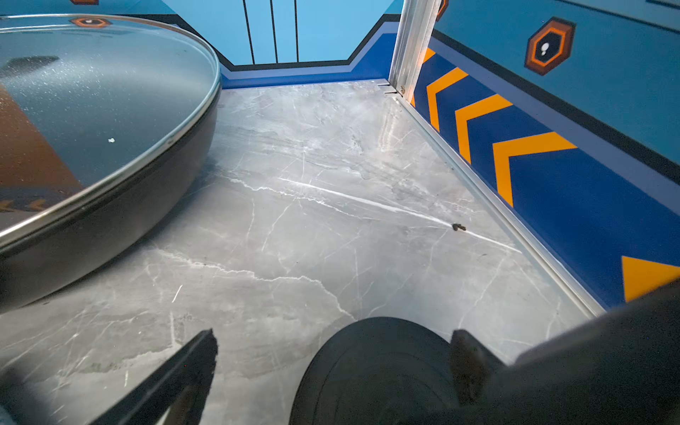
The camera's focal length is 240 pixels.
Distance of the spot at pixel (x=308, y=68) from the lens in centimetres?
42.1
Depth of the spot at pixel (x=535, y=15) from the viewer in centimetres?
25.1
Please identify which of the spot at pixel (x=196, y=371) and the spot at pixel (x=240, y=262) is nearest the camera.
spot at pixel (x=196, y=371)
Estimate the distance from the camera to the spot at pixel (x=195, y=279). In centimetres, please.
17.7
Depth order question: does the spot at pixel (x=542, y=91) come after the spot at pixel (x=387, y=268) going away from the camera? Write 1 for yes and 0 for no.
1
